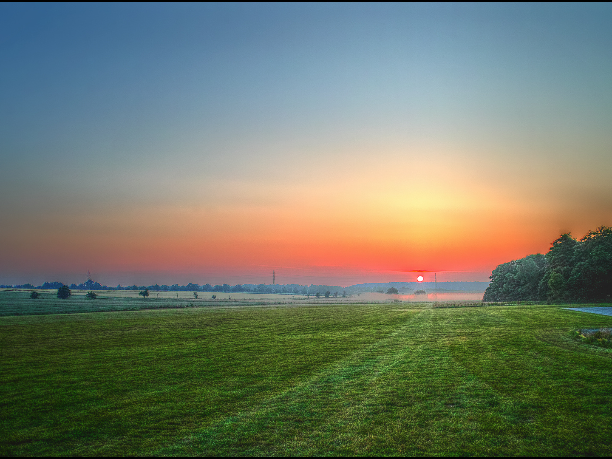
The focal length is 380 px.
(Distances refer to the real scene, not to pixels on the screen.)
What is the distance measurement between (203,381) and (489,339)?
14.3m

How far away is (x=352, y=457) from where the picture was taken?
6753mm

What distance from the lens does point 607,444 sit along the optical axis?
6.86m

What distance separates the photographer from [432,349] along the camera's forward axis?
17.1 m

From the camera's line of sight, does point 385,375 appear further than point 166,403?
Yes

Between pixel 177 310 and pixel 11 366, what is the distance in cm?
4896

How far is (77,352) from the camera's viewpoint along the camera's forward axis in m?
17.5

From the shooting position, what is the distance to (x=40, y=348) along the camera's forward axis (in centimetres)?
1837

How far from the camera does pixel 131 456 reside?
685cm

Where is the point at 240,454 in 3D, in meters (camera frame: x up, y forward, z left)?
(-4.10, 6.86, 1.18)

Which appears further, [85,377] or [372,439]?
[85,377]

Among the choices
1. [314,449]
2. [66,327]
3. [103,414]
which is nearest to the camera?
[314,449]

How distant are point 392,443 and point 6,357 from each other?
16129mm

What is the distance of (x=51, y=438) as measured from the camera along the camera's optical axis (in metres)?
7.50

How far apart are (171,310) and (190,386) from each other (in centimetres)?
5471

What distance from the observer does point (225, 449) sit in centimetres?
708

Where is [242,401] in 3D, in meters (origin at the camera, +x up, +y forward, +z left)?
(-4.50, 9.89, 1.67)

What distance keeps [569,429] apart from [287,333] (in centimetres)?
1919

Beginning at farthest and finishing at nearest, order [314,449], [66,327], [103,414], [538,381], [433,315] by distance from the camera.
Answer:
[433,315], [66,327], [538,381], [103,414], [314,449]

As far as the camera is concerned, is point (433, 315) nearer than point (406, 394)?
No

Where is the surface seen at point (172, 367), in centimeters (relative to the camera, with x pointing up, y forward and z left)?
(-519, 1415, 499)

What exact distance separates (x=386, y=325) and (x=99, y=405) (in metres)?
22.6

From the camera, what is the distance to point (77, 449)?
23.2ft
